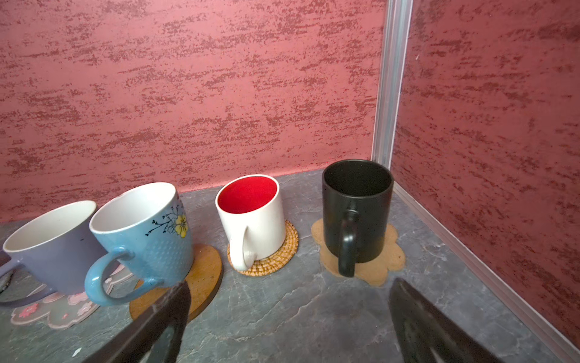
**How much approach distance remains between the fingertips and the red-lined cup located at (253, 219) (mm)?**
130 mm ahead.

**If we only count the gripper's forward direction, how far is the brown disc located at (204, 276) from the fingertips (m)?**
I'd say 0.120 m.

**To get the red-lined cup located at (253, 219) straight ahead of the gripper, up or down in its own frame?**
Shift down.

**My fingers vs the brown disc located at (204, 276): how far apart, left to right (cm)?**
10.8 cm left, approximately.

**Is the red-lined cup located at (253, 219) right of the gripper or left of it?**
I'm going with left.

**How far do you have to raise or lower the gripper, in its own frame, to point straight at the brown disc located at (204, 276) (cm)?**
Move the gripper 13.6 cm down.

